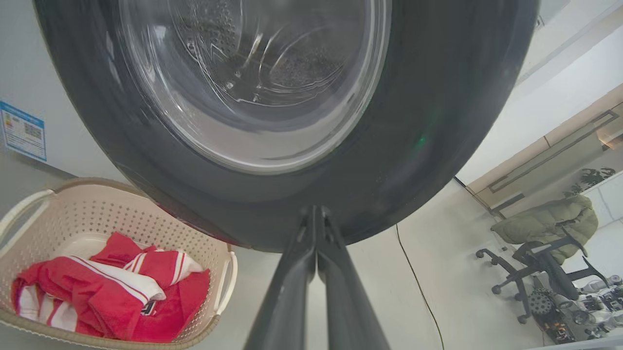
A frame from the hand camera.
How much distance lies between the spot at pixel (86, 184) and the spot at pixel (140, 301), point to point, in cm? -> 19.2 cm
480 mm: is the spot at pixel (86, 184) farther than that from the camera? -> Nope
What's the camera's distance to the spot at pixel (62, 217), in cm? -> 34.9 cm
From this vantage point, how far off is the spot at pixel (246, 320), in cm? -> 52.4 cm
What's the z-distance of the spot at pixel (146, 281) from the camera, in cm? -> 35.8 cm
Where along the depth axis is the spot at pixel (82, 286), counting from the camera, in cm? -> 29.2 cm
